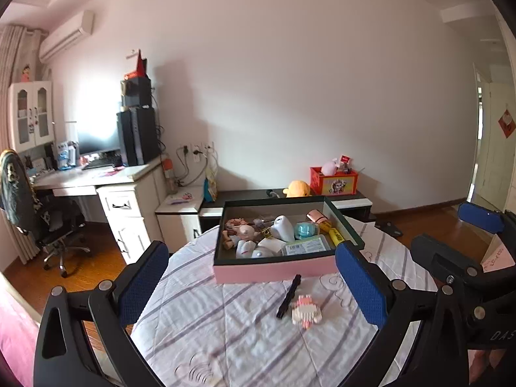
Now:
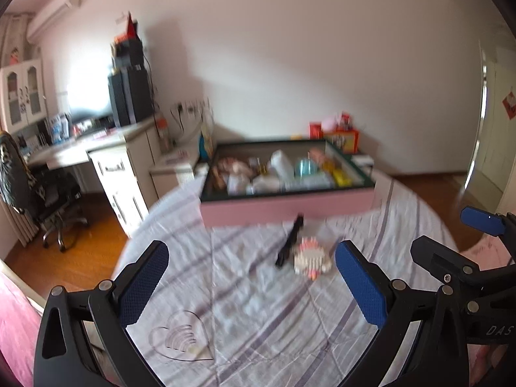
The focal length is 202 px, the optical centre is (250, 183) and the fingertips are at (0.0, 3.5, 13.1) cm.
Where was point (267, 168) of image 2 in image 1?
[270, 231]
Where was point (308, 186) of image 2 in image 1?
[306, 248]
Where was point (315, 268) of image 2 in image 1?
[308, 320]
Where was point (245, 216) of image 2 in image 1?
[252, 275]
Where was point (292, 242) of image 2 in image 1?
[290, 298]
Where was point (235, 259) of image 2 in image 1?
[243, 312]
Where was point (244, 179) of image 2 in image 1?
[250, 241]
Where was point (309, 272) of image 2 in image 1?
[304, 323]
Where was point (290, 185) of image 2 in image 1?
[290, 248]
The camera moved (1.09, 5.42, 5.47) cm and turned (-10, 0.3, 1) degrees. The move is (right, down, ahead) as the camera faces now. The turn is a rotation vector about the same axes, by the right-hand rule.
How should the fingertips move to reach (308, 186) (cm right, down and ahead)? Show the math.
Same point in image 1: (306, 248)
Lens distortion: too large to triangulate
Depth by eye ≈ 31.6 cm
Right of the camera ≈ 9.4 cm
Down from the camera ≈ 0.4 cm
Offset = (right, down, depth) - fingertips = (9.4, 0.4, 31.6) - (0.0, 3.5, 13.1) = (9.4, -3.1, 18.5) cm
If I closed now, would that point be between the fingertips? no
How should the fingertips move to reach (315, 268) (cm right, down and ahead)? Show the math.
Same point in image 1: (308, 320)
Lens distortion: too large to triangulate
Depth by eye ≈ 20.7 cm
Right of the camera ≈ 7.5 cm
Down from the camera ≈ 9.7 cm
Offset = (right, down, depth) - fingertips = (7.5, 9.7, 20.7) - (0.0, 3.5, 13.1) = (7.5, 6.2, 7.6) cm
If I closed now, would that point be between the fingertips? no
